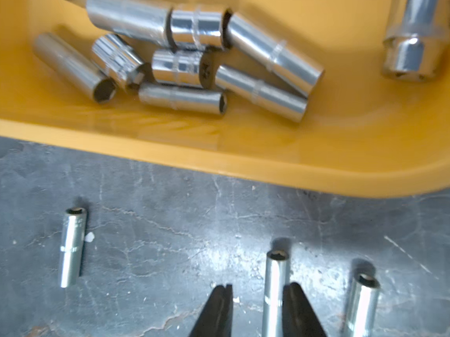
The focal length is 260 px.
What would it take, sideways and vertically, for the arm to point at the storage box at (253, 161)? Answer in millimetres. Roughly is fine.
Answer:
left: 1, up: 53
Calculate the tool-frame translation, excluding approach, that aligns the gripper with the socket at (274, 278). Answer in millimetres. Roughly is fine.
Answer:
right: 8, down: 25
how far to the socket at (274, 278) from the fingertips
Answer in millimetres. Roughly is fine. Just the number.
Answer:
37
